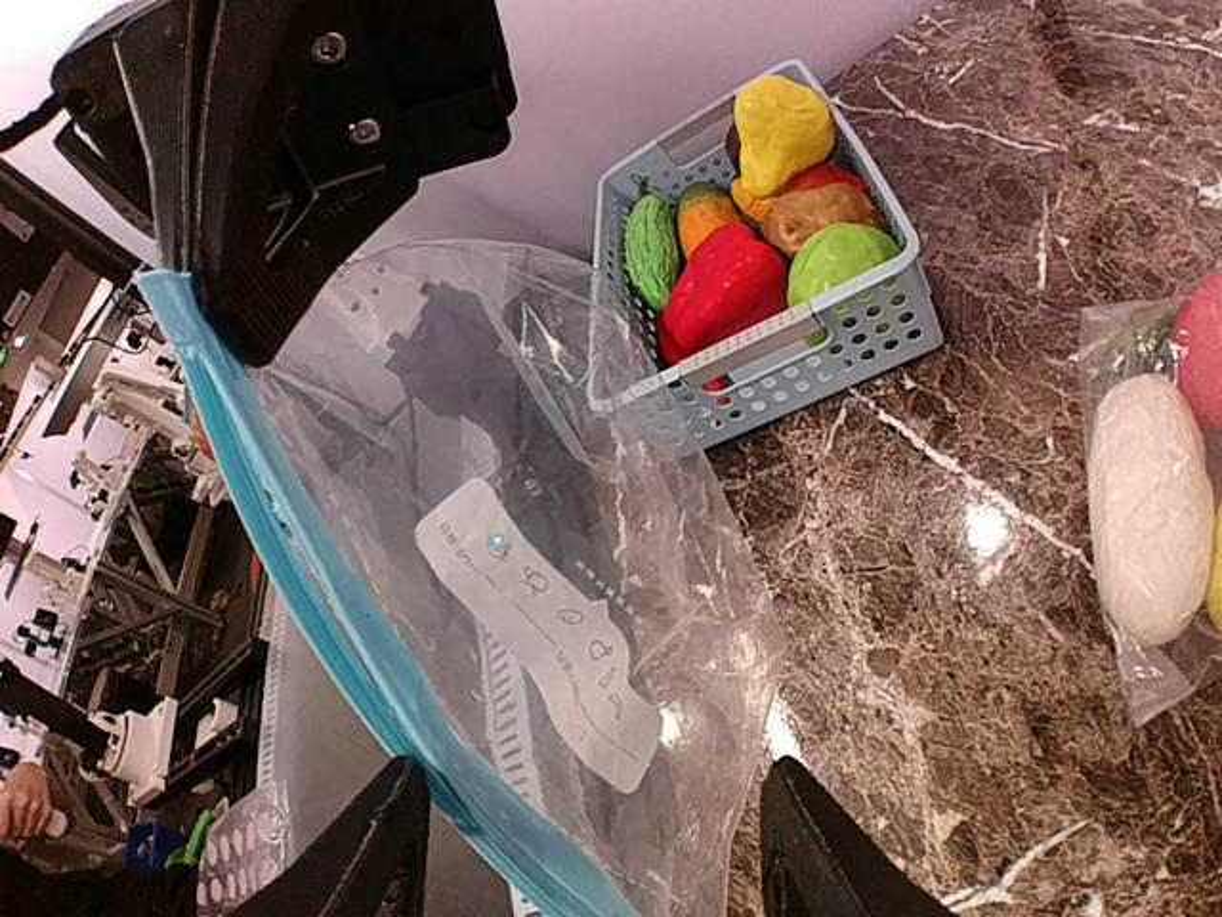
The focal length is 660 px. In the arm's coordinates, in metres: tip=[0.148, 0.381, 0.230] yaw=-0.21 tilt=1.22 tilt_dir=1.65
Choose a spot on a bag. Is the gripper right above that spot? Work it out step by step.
Bag: at (1152, 354)
Going straight down, the gripper lands at: (909, 829)
Error right in the picture ≈ 0.179 m
Error up in the picture ≈ 0.159 m
Picture right, in the arm's axes = (cos(yaw), sin(yaw)) = (cos(-0.21), sin(-0.21)) = (0.978, -0.208)
Picture up, in the arm's axes = (-sin(yaw), cos(yaw)) = (0.208, 0.978)
Move = error right × picture right + error up × picture up = 0.179 × (0.978, -0.208) + 0.159 × (0.208, 0.978) = (0.208, 0.118) m
Goal = tip + move = (0.148, 0.381) + (0.208, 0.118) = (0.356, 0.499) m
Length of the move = √(0.208² + 0.118²) = 0.239 m
Lined up (within 0.02 m)? 0.239 ≥ 0.02, so no
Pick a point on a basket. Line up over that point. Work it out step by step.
Basket: at (881, 319)
Going straight down, the gripper lands at: (909, 829)
Error right in the picture ≈ 0.059 m (as if seen from straight overhead; perspective puts the point's pixel left of the landing spot)
Error up in the picture ≈ 0.236 m
Picture right, in the arm's axes = (cos(yaw), sin(yaw)) = (cos(-0.21), sin(-0.21)) = (0.978, -0.208)
Picture up, in the arm's axes = (-sin(yaw), cos(yaw)) = (0.208, 0.978)
Move = error right × picture right + error up × picture up = 0.059 × (0.978, -0.208) + 0.236 × (0.208, 0.978) = (0.107, 0.219) m
Goal = tip + move = (0.148, 0.381) + (0.107, 0.219) = (0.255, 0.600) m
Length of the move = √(0.107² + 0.219²) = 0.244 m
Lined up already (within 0.02 m)? 0.244 ≥ 0.02, so no
